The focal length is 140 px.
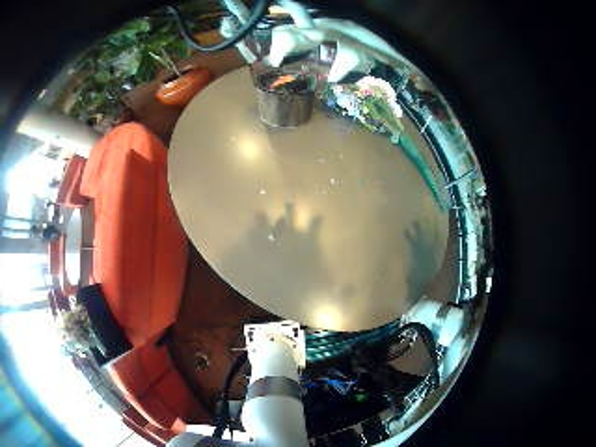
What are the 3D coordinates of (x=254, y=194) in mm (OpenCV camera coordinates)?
(20, -96, 243)

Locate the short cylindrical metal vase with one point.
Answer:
(285,97)

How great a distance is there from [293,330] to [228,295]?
77.0 cm

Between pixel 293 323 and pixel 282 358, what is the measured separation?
0.271 ft

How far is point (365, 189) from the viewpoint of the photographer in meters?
0.202

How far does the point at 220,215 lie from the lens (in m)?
0.254

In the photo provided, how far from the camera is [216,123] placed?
0.857 feet

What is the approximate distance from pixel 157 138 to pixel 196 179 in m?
1.263

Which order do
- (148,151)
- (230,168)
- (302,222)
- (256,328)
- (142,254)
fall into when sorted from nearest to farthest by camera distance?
(302,222)
(230,168)
(256,328)
(142,254)
(148,151)

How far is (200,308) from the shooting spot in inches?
40.99

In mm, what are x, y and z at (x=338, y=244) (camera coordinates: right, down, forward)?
(165, -5, 214)

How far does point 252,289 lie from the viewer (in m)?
0.240

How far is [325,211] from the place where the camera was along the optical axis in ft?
0.718

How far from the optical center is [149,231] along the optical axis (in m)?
0.668

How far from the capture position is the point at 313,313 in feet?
0.715

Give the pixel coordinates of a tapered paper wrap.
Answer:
[382,103]

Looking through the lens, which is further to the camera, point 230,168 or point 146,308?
point 146,308

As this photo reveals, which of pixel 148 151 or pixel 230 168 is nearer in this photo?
pixel 230 168

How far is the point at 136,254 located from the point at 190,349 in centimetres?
103.7
